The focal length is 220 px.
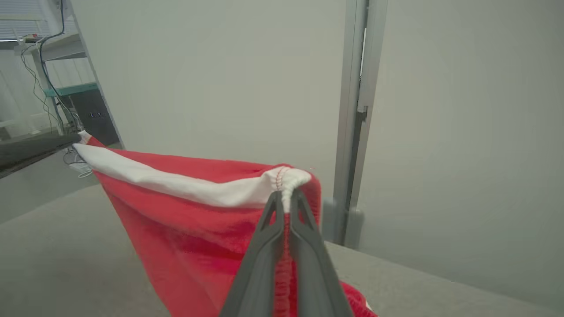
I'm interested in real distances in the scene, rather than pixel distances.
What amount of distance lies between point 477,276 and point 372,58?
559 millimetres

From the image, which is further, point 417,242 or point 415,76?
point 417,242

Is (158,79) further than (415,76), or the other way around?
(158,79)

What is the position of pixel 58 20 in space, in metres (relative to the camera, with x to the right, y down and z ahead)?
(-1.149, -0.805, 1.045)

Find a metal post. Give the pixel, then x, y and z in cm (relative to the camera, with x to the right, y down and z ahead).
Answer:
(351, 110), at (16.1, -15.2, 49.8)

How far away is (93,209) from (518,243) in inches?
34.04

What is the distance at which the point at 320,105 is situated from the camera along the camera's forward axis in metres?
0.52

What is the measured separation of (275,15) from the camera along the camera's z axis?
0.48 meters

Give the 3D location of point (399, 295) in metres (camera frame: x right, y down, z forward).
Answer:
(0.134, 0.135, 0.242)

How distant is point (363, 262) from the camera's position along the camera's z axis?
0.29 m

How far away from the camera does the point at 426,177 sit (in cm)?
46.8

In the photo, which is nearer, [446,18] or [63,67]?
[446,18]

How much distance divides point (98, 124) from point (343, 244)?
194.7cm

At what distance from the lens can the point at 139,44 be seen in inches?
28.23

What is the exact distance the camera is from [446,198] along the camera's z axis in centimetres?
46.5

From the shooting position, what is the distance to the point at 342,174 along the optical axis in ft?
1.91

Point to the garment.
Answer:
(194, 229)

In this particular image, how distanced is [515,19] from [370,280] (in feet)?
1.46

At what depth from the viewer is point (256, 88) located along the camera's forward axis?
58.6 cm
